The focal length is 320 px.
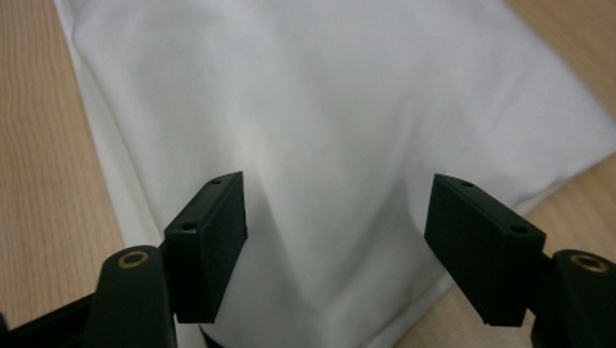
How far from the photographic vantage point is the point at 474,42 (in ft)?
0.48

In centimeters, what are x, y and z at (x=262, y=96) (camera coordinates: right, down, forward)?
(-1.9, -3.3, 13.6)

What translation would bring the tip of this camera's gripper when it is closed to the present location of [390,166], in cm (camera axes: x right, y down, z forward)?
(2.3, -0.9, 1.0)

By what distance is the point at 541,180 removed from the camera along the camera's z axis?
0.12 metres

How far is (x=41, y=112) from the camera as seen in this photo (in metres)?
0.13

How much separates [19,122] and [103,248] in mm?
67

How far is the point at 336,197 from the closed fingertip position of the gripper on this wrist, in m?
0.003

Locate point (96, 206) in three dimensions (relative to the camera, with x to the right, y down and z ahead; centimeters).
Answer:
(-7.7, 1.2, 11.5)

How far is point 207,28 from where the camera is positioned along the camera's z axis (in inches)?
5.97

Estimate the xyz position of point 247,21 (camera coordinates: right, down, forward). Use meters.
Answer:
(-0.030, -0.077, 0.158)

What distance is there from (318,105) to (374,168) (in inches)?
1.47

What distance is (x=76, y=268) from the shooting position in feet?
0.35

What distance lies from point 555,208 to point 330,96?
10.1 centimetres

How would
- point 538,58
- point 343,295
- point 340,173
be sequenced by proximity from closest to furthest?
point 343,295 < point 340,173 < point 538,58

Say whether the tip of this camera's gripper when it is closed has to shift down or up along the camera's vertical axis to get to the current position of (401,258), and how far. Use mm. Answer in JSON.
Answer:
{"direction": "down", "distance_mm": 20}

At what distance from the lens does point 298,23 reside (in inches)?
6.30

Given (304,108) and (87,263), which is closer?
(87,263)

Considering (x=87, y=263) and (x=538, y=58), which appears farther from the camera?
(x=538, y=58)

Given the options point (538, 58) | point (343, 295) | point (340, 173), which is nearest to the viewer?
point (343, 295)

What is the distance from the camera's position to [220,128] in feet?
0.41

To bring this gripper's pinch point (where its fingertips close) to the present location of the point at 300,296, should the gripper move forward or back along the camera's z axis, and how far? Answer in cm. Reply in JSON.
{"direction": "back", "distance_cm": 1.8}

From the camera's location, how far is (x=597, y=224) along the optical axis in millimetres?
121

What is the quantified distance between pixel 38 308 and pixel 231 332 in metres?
0.07

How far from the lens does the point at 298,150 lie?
4.88 inches

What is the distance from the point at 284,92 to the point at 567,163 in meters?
0.12
